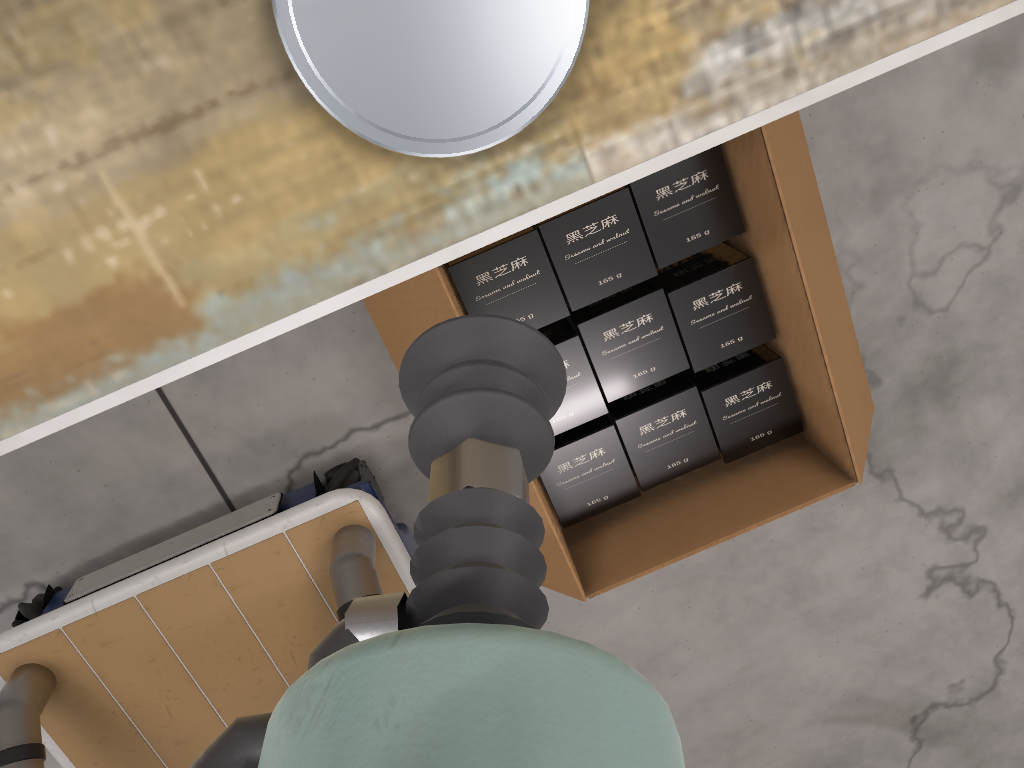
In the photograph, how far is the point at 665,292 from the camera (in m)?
0.91

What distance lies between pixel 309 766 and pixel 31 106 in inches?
9.58

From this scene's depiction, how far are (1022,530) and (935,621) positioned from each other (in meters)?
0.20

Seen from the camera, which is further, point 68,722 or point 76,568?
point 76,568

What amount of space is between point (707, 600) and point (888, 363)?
43.6cm

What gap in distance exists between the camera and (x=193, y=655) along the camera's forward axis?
3.357ft

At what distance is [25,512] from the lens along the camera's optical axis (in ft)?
3.54

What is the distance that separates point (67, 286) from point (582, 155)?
16.7cm

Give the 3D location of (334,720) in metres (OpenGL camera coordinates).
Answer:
(-0.014, -0.027, -0.067)

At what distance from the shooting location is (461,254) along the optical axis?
274 mm

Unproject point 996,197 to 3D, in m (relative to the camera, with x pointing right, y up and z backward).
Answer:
(0.641, 0.247, -1.109)

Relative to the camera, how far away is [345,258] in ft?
0.89

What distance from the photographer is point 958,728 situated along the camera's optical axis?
143.2 cm

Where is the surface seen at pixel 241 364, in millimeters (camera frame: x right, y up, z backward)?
(-339, 24, -1052)

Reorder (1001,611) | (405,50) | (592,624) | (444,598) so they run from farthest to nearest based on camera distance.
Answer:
1. (1001,611)
2. (592,624)
3. (405,50)
4. (444,598)

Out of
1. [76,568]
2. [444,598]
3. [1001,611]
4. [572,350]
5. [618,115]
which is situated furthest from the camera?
[1001,611]

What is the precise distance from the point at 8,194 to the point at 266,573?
812 millimetres

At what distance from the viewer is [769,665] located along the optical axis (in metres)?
1.33

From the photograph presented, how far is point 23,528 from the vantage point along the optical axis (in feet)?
3.57

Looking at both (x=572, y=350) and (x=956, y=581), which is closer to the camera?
(x=572, y=350)

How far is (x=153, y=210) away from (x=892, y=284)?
1078 millimetres

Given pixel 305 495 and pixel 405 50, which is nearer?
pixel 405 50

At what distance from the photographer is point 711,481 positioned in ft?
3.29
